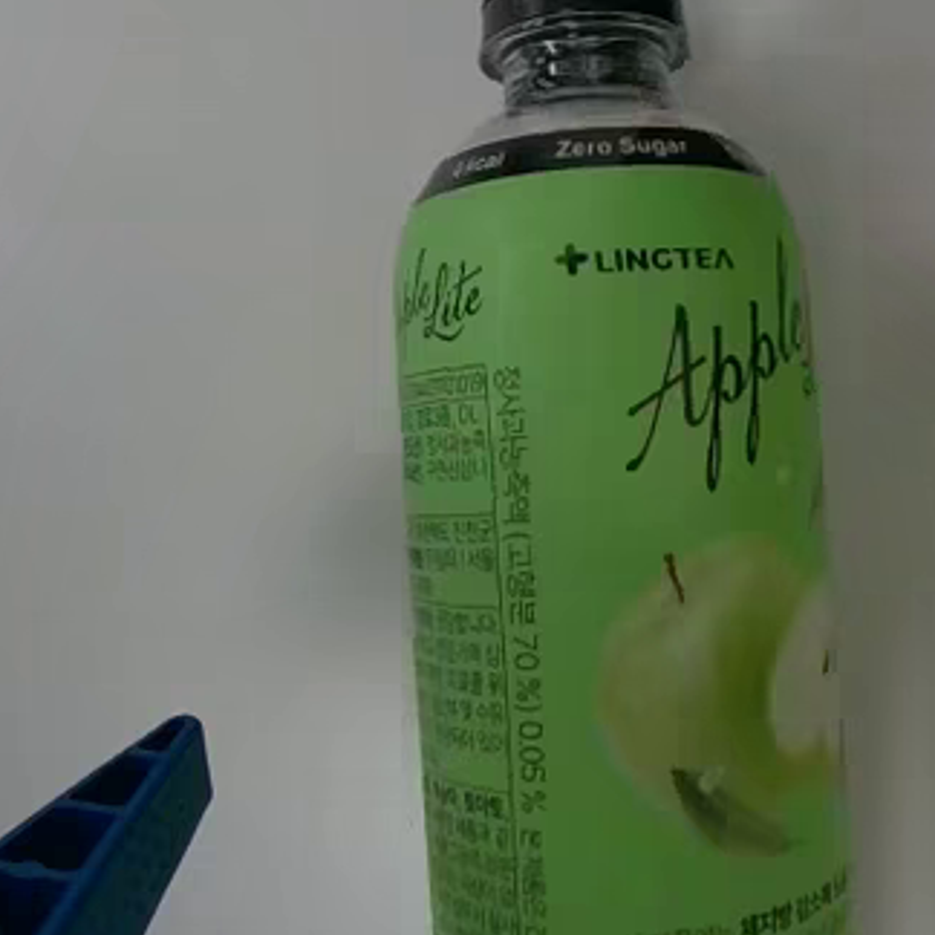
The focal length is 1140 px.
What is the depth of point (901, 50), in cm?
21.0
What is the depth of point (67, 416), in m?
0.21
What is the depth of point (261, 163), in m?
0.21
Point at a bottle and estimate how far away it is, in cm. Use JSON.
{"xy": [630, 685], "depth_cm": 14.4}
